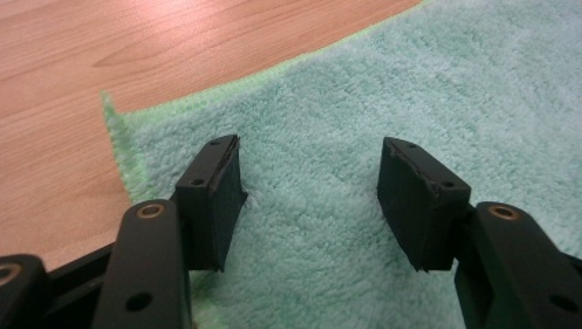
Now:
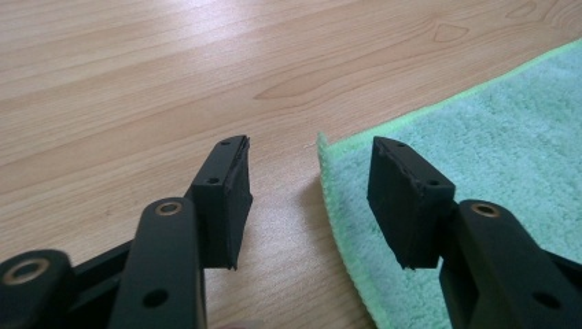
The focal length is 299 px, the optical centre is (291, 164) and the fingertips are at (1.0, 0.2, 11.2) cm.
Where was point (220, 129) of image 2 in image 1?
[43, 107]
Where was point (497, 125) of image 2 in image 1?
[387, 67]
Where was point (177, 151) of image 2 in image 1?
out of view
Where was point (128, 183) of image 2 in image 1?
out of view
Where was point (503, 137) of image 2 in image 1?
[394, 81]
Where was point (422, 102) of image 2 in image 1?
[303, 50]
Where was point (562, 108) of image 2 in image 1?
[468, 42]
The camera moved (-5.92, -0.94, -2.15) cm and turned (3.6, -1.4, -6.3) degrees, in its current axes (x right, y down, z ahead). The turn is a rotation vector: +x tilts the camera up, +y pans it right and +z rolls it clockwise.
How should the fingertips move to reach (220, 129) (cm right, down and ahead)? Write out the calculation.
Same point in image 1: (43, 107)
Lens distortion: small
Without the rotation = (43, 107) rotated by (-3.6, 1.4, 6.3) degrees = (64, 102)
Disparity in x = 64 - 220 = -156 px
Pixels from centre = 64 - 291 = -227 px
Depth = (focal length * move right - pixels from centre * move ahead) / disparity = (299 * (-5.92) - (-227) * (-2.15)) / (-156) = (-1770.08 - 488.05) / (-156) = -2258.13 / (-156) = 14.5 cm
Right of the camera = (x - centre x) * depth / focal length = (220 - 291) * 14.5 / 299 = -3.4 cm
Down from the camera = (y - centre y) * depth / focal length = (129 - 164) * 14.5 / 299 = -1.7 cm
From the fingertips = (right, down, depth) - fingertips = (-3.4, -1.7, 14.5) - (1.0, 0.2, 11.2) = (-4.4, -1.9, 3.3) cm
Between the fingers? no
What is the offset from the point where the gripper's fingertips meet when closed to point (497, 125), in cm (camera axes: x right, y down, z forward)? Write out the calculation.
Same point in image 1: (387, 67)
Lens distortion: small
Without the rotation = (387, 67) rotated by (-3.6, 1.4, 6.3) degrees = (402, 98)
Disparity in x = 402 - 497 = -95 px
Pixels from centre = 402 - 291 = 111 px
Depth = (focal length * move right - pixels from centre * move ahead) / disparity = (299 * (-5.92) - 111 * (-2.15)) / (-95) = (-1770.08 - (-238.65)) / (-95) = -1531.43 / (-95) = 16.1 cm
Right of the camera = (x - centre x) * depth / focal length = (497 - 291) * 16.1 / 299 = 11.1 cm
Down from the camera = (y - centre y) * depth / focal length = (125 - 164) * 16.1 / 299 = -2.1 cm
From the fingertips = (right, down, depth) - fingertips = (11.1, -2.1, 16.1) - (1.0, 0.2, 11.2) = (10.1, -2.3, 4.9) cm
Between the fingers? no
